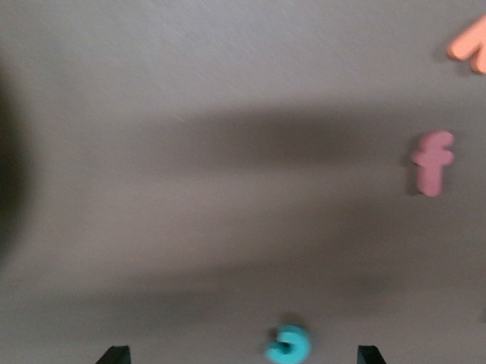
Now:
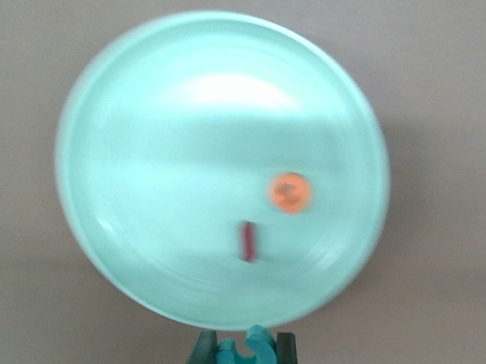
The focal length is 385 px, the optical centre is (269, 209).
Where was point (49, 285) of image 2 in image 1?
out of view
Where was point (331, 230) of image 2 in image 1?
out of view
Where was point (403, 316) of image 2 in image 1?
[132, 274]
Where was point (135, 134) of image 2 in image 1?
out of view
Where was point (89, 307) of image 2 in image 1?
out of view
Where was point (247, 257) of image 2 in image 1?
out of view
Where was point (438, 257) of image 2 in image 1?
[141, 187]
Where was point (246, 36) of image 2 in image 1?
out of view
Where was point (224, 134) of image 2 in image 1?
out of view
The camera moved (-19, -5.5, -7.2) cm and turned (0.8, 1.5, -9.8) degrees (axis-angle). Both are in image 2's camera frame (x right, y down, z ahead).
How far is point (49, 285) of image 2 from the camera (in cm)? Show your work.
Match in image 1: out of view, so can't triangulate
Depth by eye ≈ 28.6 cm
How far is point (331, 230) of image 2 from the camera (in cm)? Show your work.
Match in image 1: out of view, so can't triangulate
Depth by eye ≈ 25.3 cm
